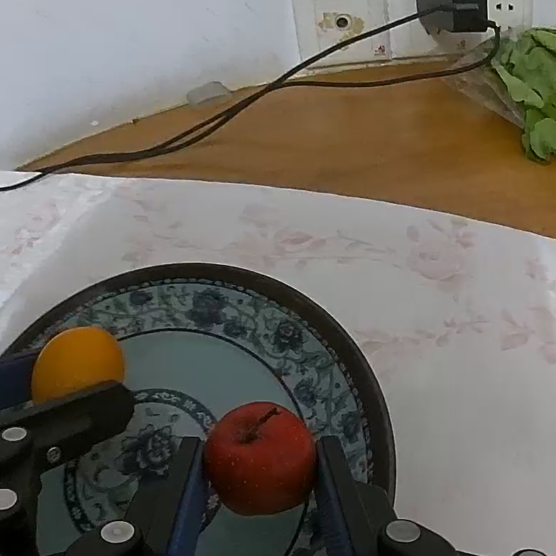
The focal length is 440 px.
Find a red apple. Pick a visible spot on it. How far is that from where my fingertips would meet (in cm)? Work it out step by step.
Where the fingertips would meet: at (265, 458), depth ~ 12.9 cm
Red apple: at (260, 457), depth ~ 10.6 cm
Ahead = object depth - fingertip depth = 10.6 - 12.9 = -2.3 cm
Right of the fingertips ~ -0.1 cm
Down from the fingertips ~ -0.7 cm
Straight-line distance = sqrt(ahead**2 + right**2 + down**2) = sqrt((-2.3)**2 + (-0.1)**2 + (-0.7)**2) = 2.4 cm
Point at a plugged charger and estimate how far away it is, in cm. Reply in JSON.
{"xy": [457, 8], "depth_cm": 25.3}
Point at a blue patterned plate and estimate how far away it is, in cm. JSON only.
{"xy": [212, 339], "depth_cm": 17.9}
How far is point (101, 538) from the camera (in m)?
0.074
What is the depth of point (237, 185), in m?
0.262
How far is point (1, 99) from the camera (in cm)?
30.9
